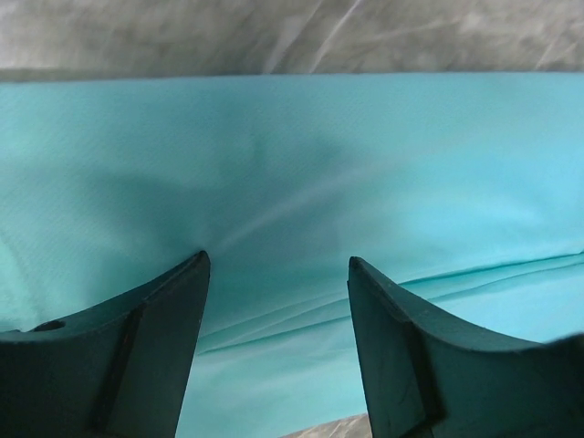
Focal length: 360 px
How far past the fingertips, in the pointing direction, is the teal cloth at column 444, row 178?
That'd be 4.6cm.

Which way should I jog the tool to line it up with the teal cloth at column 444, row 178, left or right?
Right for the teal cloth at column 444, row 178.

